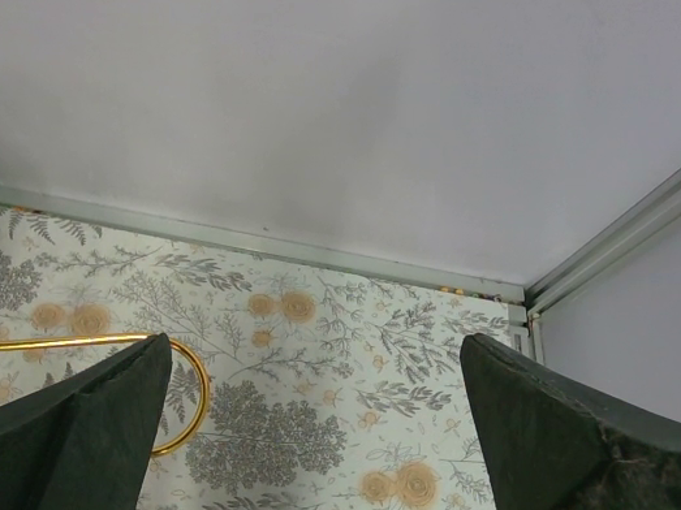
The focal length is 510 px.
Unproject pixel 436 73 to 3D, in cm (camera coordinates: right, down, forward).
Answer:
(7.4, -14.1, 40.4)

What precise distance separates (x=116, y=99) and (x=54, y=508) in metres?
0.431

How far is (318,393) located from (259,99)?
0.291 m

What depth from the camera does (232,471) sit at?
0.461 metres

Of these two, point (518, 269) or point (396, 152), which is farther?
point (518, 269)

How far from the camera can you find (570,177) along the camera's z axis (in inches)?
19.48

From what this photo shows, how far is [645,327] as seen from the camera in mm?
507

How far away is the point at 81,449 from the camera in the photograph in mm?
90

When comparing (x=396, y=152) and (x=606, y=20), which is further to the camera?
(x=396, y=152)

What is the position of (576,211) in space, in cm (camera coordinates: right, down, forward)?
(24.4, -4.5, 53.9)

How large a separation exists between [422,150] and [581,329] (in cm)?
30.0

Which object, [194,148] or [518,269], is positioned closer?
[194,148]

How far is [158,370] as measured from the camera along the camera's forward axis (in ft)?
0.440

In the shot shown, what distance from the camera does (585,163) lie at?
47.8 centimetres

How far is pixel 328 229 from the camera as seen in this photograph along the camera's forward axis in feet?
1.959

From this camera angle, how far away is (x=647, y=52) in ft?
1.246

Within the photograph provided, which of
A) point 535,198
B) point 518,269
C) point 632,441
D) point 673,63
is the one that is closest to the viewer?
point 632,441

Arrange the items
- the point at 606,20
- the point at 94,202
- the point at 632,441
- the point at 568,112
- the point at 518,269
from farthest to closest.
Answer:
the point at 518,269 → the point at 94,202 → the point at 568,112 → the point at 606,20 → the point at 632,441

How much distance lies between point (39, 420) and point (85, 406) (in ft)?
0.041

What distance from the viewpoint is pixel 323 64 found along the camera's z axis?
0.403 meters

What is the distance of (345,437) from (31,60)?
1.442 ft

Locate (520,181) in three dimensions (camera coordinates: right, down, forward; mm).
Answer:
(174, -71, 504)

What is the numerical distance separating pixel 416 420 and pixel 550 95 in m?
0.333
